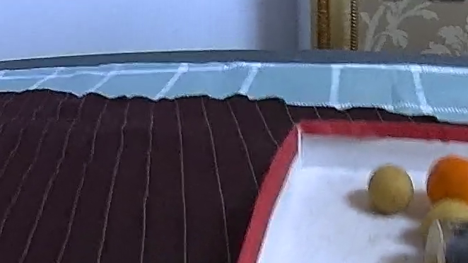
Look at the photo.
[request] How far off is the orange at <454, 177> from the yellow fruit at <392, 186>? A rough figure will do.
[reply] Roughly 4 cm.
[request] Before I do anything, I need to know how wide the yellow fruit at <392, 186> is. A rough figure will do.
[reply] Roughly 3 cm.
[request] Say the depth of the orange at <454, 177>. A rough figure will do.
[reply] Roughly 29 cm.
